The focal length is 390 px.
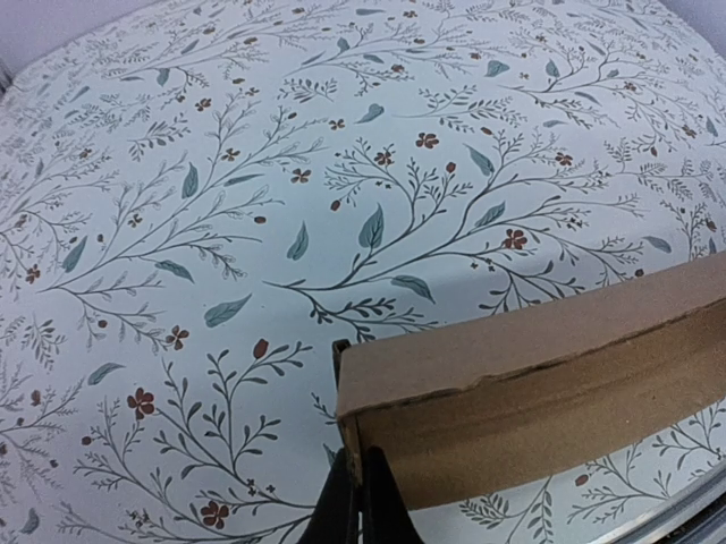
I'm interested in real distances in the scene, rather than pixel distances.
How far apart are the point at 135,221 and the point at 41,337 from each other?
115 mm

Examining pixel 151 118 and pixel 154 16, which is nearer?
pixel 151 118

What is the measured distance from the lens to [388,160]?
10.17 inches

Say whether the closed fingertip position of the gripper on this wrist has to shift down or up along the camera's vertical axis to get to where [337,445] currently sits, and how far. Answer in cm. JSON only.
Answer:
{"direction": "down", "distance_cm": 3.8}

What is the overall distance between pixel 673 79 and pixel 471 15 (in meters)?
0.25

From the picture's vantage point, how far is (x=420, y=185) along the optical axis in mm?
247

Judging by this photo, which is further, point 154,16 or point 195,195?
point 154,16

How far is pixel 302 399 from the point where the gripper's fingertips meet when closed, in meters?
0.10

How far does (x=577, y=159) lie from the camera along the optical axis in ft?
0.83

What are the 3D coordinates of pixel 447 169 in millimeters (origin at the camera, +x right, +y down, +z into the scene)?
(60, -66, 252)

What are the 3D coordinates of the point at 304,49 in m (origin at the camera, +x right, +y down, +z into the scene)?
(-0.053, -0.209, 0.330)

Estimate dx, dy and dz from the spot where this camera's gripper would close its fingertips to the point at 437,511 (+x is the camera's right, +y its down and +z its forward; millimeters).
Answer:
(38, 68, 69)

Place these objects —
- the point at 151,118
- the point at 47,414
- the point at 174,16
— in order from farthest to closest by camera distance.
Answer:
the point at 174,16
the point at 151,118
the point at 47,414

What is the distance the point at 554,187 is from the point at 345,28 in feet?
0.85

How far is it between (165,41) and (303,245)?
1.171 feet

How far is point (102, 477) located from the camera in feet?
0.56

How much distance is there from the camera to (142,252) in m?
0.24

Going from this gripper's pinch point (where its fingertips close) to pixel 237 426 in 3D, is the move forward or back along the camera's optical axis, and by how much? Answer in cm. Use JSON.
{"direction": "forward", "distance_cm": 9.4}

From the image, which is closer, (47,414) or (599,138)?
(47,414)

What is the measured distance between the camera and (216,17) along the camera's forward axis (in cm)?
38.5

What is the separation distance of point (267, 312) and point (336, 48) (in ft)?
0.86

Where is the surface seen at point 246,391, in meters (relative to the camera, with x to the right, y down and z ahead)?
(-0.061, 0.067, 0.195)

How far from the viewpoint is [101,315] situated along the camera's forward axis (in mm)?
219

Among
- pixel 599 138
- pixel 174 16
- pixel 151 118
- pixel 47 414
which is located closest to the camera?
pixel 47 414

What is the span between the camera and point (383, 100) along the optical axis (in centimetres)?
28.7

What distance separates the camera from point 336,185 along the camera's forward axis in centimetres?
25.1

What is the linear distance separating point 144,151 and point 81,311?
0.14 meters
